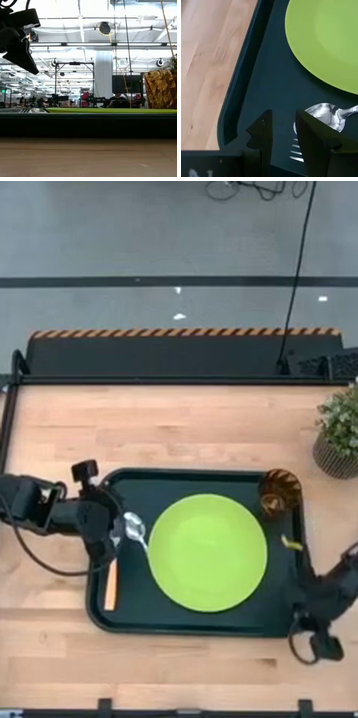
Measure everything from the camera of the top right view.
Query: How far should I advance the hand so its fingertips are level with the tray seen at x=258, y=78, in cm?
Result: 15.3cm.
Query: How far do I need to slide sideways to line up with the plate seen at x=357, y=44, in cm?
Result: Right by 11.0cm.
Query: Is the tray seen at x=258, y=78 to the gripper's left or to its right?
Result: Left.
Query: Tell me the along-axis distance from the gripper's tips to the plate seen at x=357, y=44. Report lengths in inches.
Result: 5.1in.
